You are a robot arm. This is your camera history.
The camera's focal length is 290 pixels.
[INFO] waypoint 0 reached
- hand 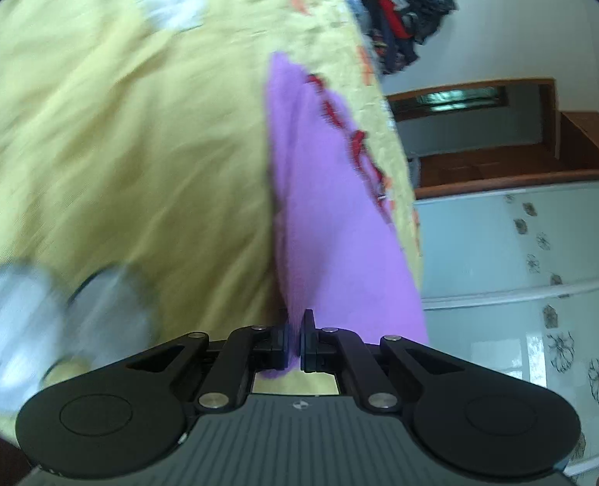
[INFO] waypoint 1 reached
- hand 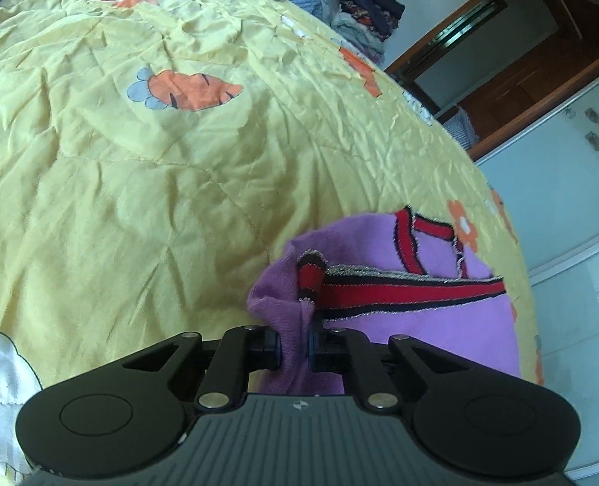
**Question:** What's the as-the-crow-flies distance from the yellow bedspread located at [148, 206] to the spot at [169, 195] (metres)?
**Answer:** 0.014

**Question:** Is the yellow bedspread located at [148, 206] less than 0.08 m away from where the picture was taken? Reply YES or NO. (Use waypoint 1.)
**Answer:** NO

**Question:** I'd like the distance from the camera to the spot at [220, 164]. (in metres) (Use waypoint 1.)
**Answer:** 0.177

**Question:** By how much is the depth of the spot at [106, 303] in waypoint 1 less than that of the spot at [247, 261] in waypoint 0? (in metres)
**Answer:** 0.057

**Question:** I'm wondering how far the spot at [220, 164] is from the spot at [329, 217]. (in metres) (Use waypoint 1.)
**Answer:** 0.092

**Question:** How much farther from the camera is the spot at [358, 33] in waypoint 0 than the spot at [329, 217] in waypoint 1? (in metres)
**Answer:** 0.378

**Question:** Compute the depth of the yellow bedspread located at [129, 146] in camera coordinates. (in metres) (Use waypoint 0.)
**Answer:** 0.100

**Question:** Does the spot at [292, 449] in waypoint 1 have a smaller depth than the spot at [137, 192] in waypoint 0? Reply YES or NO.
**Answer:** YES

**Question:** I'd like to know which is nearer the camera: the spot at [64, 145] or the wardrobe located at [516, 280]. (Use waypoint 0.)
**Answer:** spot at [64, 145]

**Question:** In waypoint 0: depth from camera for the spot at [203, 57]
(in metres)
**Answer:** 0.138

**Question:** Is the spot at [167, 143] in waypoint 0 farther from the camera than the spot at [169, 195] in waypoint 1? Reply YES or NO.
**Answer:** NO

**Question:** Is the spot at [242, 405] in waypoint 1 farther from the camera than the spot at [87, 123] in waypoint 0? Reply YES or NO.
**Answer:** NO

